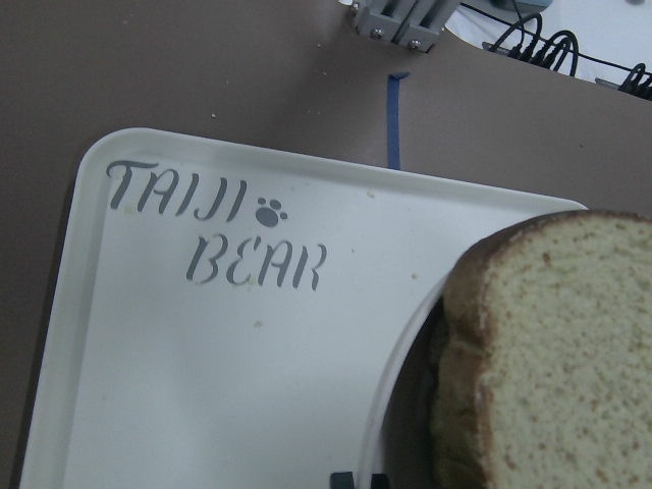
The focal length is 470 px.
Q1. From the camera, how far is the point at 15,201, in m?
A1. 0.253 m

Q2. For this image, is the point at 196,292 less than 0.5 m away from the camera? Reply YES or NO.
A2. YES

